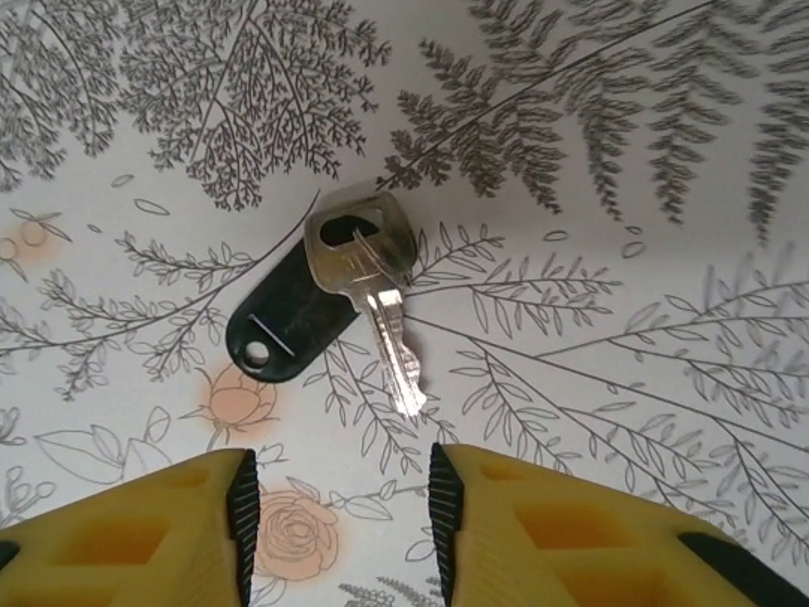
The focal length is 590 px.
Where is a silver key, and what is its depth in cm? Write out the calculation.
Position in the image: (367, 269)
Edges: (347, 204), (413, 418)
Size in pixels = √((413 - 347)² + (418 - 204)²) = 224 px
True size ≈ 5.4 cm
Distance from the camera = focal length · true size / size in pixels = 590 · 5.4 / 224 = 14.2 cm
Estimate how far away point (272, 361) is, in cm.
14.2
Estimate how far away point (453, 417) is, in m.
0.140
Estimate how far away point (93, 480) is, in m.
0.157
